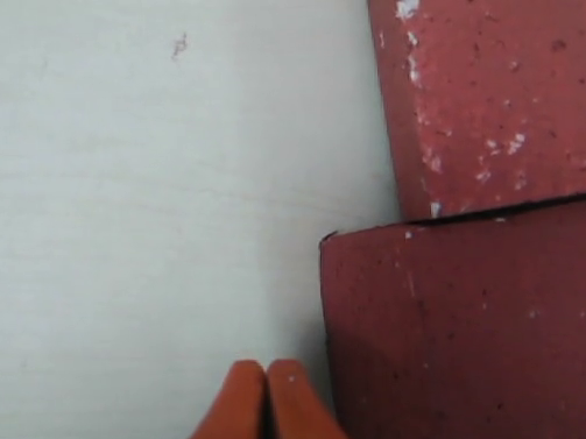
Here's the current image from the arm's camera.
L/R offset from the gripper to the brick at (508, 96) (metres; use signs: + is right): +0.05
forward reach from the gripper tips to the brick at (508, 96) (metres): 0.03
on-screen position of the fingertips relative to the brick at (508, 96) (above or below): below
